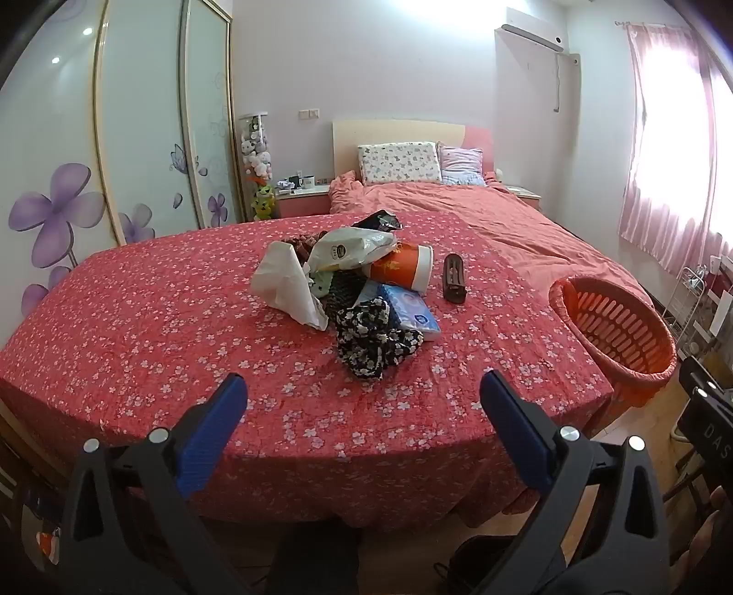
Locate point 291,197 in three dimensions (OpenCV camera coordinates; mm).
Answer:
(-566, -781, 2011)

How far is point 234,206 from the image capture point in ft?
6.969

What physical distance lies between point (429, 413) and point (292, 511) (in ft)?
0.677

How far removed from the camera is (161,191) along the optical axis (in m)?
1.103

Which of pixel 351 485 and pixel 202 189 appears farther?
pixel 202 189

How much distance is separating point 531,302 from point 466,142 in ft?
7.779

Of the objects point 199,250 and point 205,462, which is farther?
point 199,250

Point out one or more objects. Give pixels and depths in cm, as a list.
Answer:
- white plastic bag (353, 250): 31.9 cm
- blue tissue packet (410, 314): 28.2 cm
- orange paper cup (403, 268): 32.3 cm
- pink bed (458, 206): 162.6 cm
- dark wrapper (380, 221): 38.2 cm
- black-and-white flowered cloth (371, 339): 24.6 cm

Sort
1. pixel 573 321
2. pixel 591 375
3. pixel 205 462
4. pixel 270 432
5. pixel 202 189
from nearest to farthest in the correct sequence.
pixel 205 462
pixel 270 432
pixel 591 375
pixel 573 321
pixel 202 189

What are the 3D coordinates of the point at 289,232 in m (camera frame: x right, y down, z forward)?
(-0.159, -0.140, 0.565)

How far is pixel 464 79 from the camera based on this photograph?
1.849 meters

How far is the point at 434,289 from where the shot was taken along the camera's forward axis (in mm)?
374

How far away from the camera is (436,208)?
5.109 ft

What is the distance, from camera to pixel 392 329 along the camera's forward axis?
0.265 metres

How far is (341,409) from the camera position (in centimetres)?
22.3

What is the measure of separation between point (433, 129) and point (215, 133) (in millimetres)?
1764

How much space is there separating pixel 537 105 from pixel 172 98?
3123mm

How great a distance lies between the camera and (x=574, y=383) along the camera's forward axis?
8.80 inches
